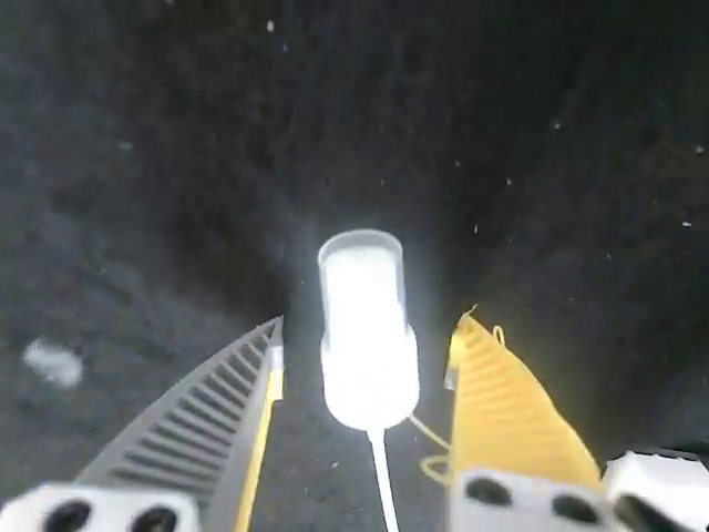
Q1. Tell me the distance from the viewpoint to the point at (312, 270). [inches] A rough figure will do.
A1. It's about 5 inches away.

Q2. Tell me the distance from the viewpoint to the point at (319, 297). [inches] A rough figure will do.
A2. It's about 5 inches away.

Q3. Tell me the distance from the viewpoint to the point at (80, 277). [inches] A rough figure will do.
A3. It's about 4 inches away.

